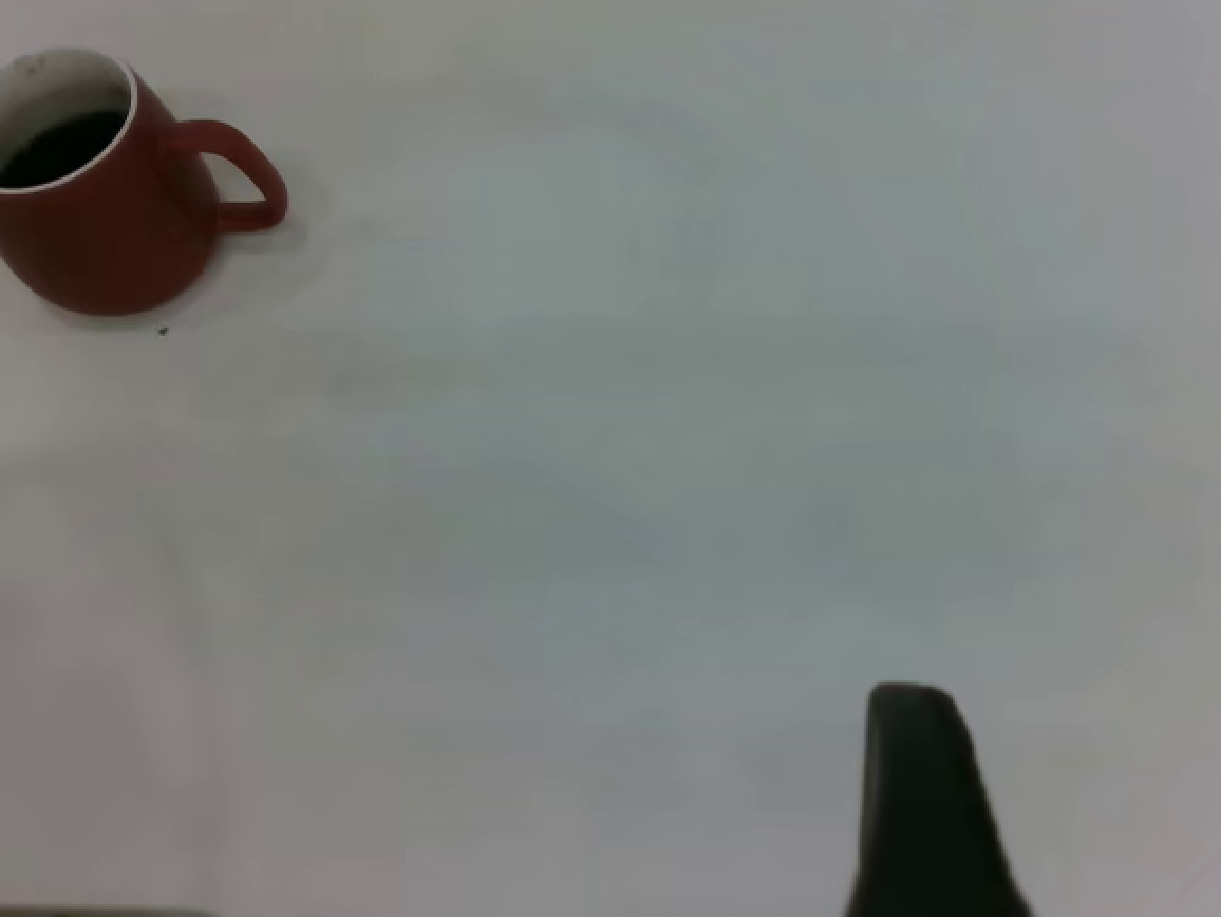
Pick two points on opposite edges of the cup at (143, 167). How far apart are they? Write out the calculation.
Actual size ≈ 10.1 cm
Edge pixels: (143, 83), (143, 309)
Apparent size = 309 - 83 = 226 px
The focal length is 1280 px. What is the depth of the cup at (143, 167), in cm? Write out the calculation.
Depth = focal length × actual size / apparent size = 1280 × 10.1 / 226 = 57.2 cm
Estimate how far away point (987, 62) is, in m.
0.629
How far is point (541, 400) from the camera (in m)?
0.544
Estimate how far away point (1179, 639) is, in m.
0.483
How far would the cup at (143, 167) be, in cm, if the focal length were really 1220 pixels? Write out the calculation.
Depth = focal length × actual size / apparent size = 1220 × 10.1 / 226 = 54.5 cm
